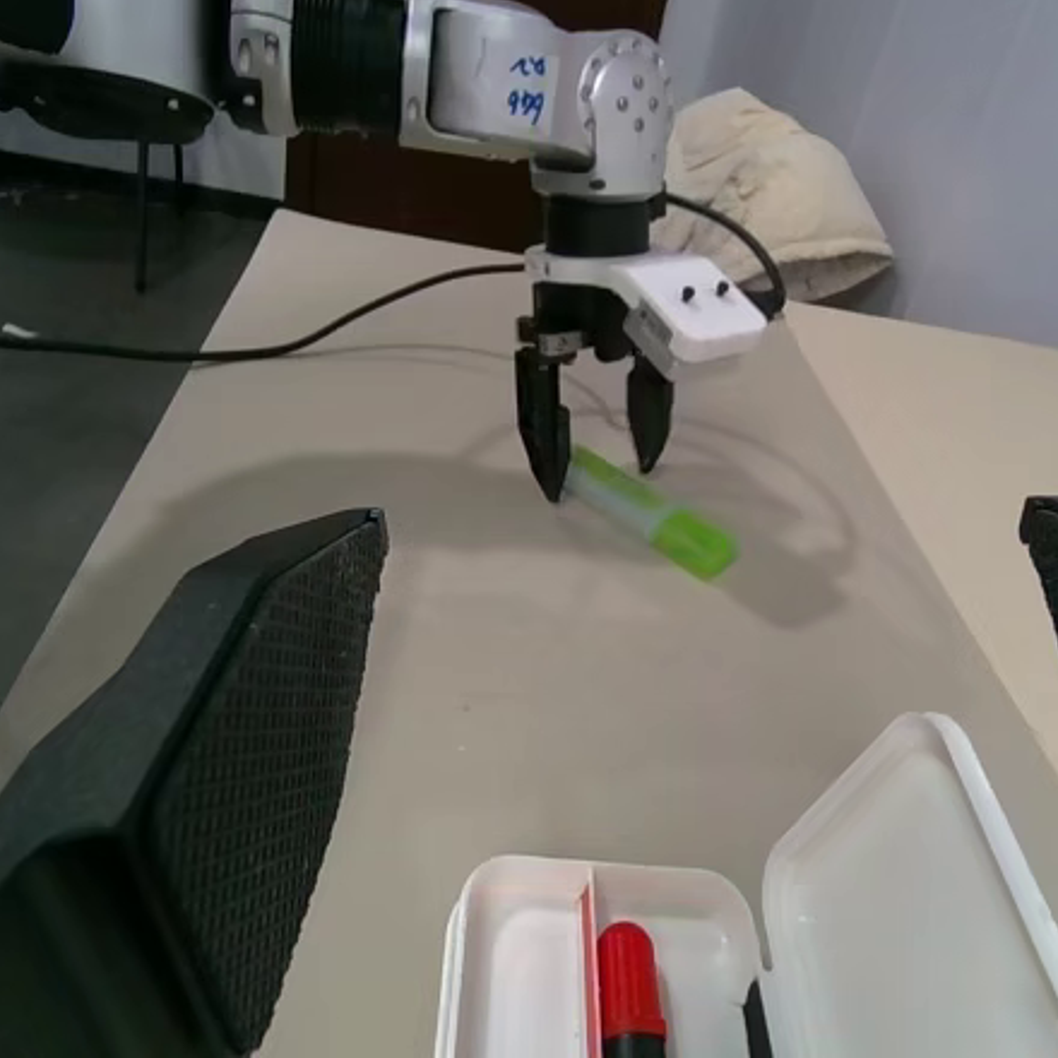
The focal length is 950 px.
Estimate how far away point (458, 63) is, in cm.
33.1
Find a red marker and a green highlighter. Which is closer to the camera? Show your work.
Red marker: at (626, 955), depth ≈ 26.7 cm
Green highlighter: at (679, 535), depth ≈ 46.2 cm
Comparison: 26.7 < 46.2
Closer: red marker
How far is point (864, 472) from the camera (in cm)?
57.9
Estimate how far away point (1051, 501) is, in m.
0.100
